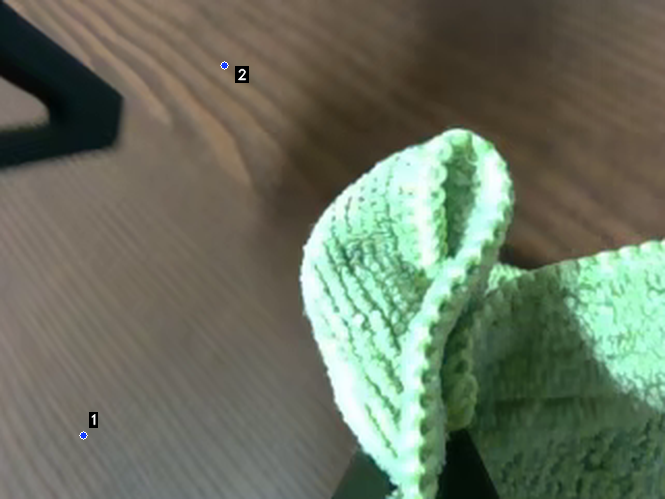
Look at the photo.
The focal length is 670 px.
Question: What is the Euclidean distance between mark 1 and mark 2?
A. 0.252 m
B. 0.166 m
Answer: B

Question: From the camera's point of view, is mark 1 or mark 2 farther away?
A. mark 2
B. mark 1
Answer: A

